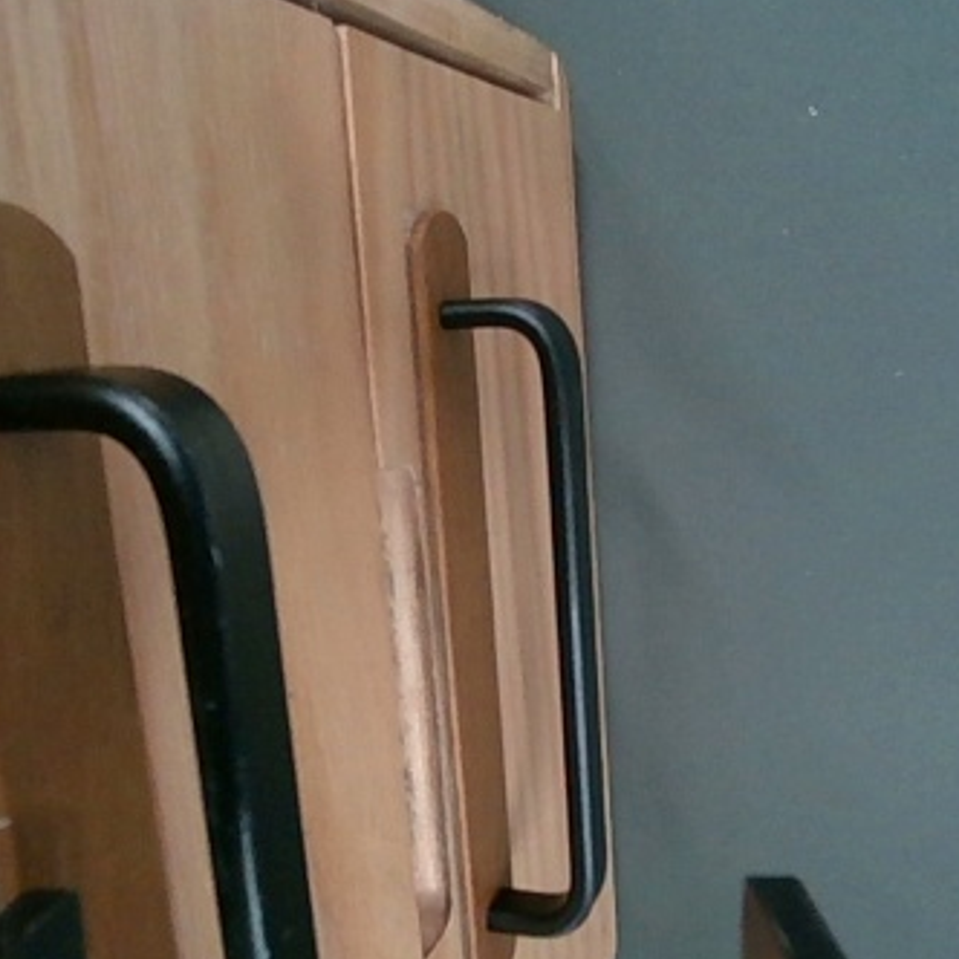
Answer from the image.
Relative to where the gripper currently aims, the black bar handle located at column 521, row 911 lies 22 mm to the right and 73 mm down.
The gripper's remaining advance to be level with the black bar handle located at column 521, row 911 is 139 mm.
